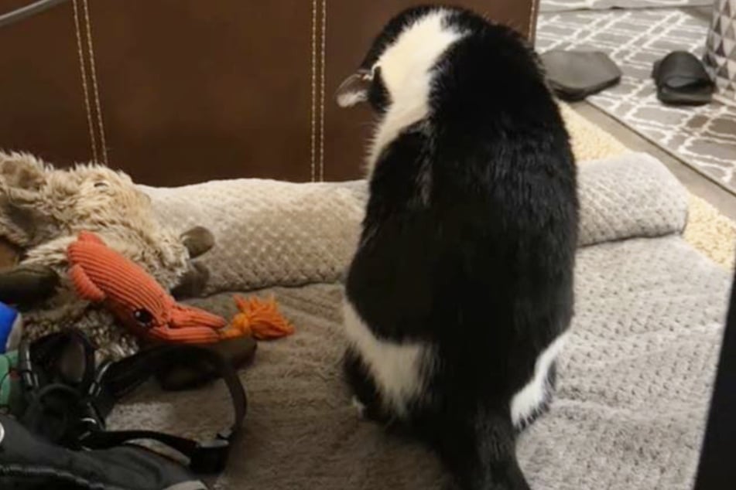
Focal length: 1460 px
Please compare point x=173, y=359 and the black slipper at x=579, y=73 and say which is nearer to the camera.
I'd say point x=173, y=359.
How far away does point x=36, y=260 sit from the point where this was shot?
It's roughly 1.58 m from the lens.
Is point x=77, y=279 nearer to the camera than point x=237, y=131, or the other way round?
Point x=77, y=279 is closer to the camera.
